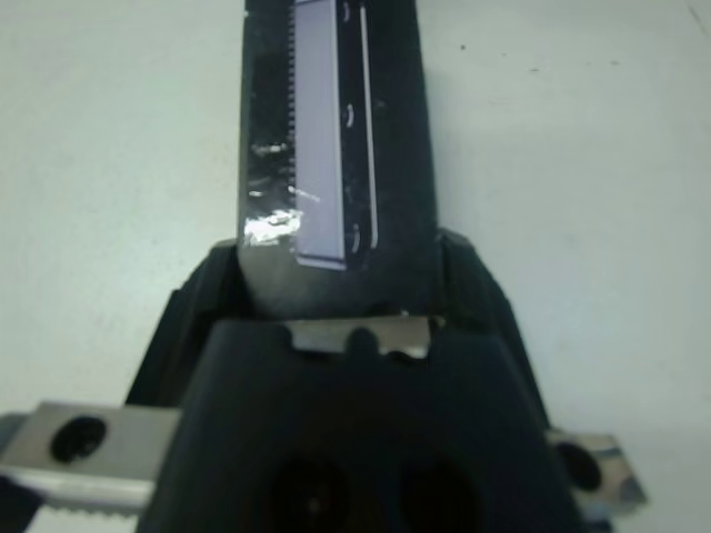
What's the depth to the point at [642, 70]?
15.0 centimetres
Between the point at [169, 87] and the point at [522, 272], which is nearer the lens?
the point at [522, 272]
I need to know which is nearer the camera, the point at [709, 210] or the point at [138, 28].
the point at [709, 210]
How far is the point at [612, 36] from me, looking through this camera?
15.4 centimetres
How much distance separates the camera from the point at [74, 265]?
15.1 centimetres
